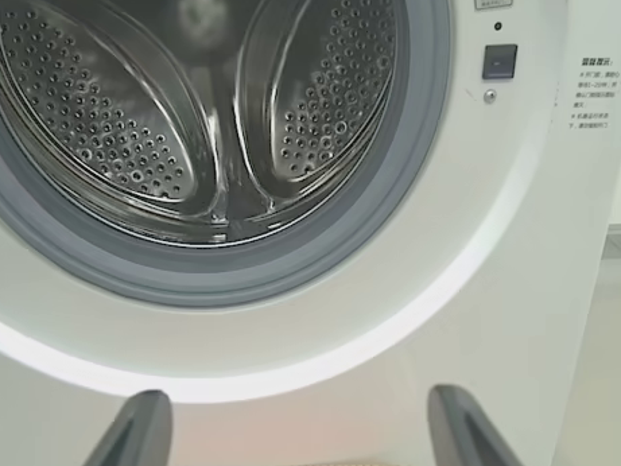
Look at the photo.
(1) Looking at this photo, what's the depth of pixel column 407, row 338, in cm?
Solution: Around 54.5 cm.
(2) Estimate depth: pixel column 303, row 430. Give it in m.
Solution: Somewhere near 0.572 m.
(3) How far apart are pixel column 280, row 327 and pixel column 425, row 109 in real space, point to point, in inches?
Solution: It's about 8.0 in.
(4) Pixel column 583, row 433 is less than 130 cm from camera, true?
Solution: yes
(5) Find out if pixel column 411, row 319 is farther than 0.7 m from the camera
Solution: no
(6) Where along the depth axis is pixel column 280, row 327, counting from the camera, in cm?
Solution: I'd say 54.3 cm.
